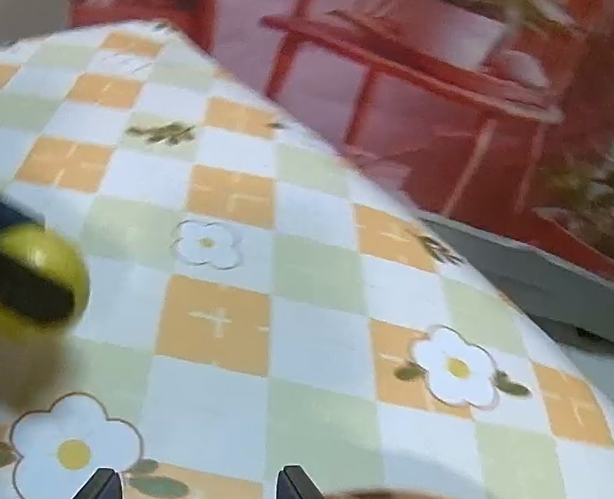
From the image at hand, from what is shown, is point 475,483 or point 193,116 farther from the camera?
point 193,116

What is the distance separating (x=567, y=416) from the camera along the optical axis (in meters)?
0.30

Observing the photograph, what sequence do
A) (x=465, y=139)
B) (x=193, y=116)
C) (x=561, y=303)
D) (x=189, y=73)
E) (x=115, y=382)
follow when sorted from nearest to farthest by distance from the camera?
1. (x=115, y=382)
2. (x=193, y=116)
3. (x=189, y=73)
4. (x=465, y=139)
5. (x=561, y=303)

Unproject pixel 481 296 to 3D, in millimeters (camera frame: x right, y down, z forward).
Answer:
(113, 27, 362)

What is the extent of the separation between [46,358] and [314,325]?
13.5 cm

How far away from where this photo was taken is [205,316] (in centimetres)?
28.3

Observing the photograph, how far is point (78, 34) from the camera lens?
0.51m

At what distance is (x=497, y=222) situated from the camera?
3.100 ft

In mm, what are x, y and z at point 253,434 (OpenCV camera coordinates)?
(-22, 79, 240)

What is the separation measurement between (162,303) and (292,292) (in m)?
0.07

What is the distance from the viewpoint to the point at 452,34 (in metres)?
0.75

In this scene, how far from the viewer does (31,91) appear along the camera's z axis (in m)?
0.41

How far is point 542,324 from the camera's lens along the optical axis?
112.5 cm

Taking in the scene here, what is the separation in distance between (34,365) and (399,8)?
2.219 feet

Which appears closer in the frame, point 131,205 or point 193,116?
point 131,205

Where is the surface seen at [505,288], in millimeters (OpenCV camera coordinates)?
(373, 61, 1041)

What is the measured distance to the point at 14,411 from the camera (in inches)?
8.36

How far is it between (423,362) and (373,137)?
0.60 m

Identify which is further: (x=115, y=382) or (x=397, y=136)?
(x=397, y=136)

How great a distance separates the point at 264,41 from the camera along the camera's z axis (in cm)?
77.5

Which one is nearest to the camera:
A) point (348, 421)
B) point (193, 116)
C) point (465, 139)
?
point (348, 421)

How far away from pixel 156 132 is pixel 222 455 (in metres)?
0.25

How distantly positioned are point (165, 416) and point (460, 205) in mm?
773
